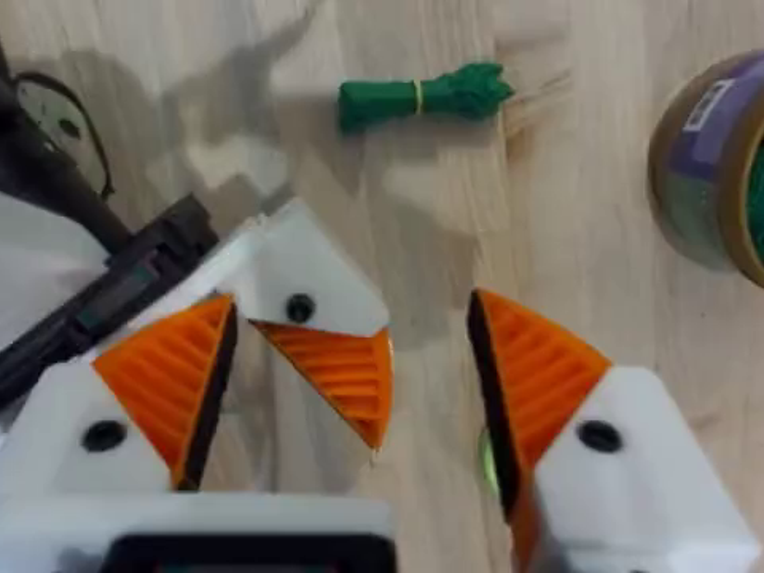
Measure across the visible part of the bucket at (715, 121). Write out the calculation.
Real size ≈ 12.6 cm
Edge pixels: (744, 53), (744, 276)
Size in pixels = 276 - 53 = 223 px
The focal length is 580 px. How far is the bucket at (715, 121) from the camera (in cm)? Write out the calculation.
Depth = focal length × real size / size in pixels = 580 × 12.6 / 223 = 32.8 cm
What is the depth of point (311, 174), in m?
0.368
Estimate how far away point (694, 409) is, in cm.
41.9
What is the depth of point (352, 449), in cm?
42.0
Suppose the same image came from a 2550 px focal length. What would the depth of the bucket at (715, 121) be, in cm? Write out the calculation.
Depth = focal length × real size / size in pixels = 2550 × 12.6 / 223 = 144.1 cm
